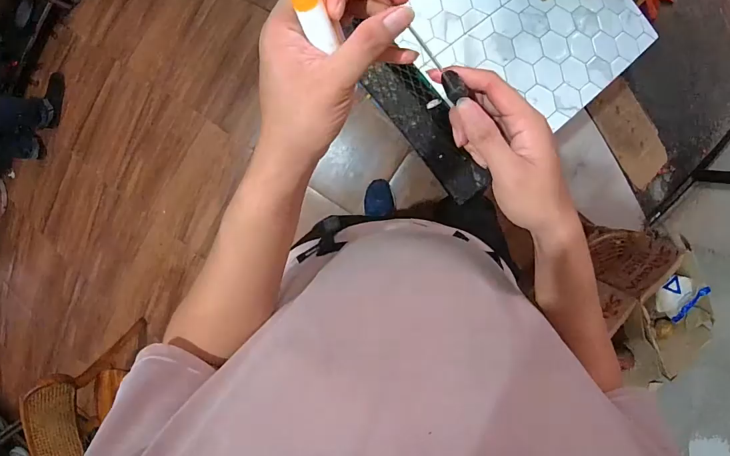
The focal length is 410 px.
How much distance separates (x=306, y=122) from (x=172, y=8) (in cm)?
159.3

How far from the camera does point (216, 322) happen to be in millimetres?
328

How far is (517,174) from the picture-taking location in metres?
0.27

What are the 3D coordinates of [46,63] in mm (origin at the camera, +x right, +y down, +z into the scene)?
(-1465, -737, 1345)

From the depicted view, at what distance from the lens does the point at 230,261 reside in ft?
0.98

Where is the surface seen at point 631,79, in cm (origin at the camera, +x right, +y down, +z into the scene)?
(104.6, -54.6, 125.8)

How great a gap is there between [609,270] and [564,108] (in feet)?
1.57

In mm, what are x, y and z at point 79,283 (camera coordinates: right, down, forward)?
(-1327, 286, 1570)

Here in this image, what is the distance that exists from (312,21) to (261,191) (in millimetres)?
116

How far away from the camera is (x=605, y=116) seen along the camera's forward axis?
1.29 metres

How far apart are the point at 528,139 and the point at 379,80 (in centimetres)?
48.0

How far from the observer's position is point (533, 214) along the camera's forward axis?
28.5 cm

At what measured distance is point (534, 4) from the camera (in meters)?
0.64

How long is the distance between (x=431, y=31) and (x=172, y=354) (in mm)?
659

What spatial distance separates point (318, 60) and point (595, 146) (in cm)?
140.7

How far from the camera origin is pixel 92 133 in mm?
1460

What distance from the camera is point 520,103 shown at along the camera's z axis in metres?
0.27

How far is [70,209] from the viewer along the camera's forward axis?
1498 millimetres
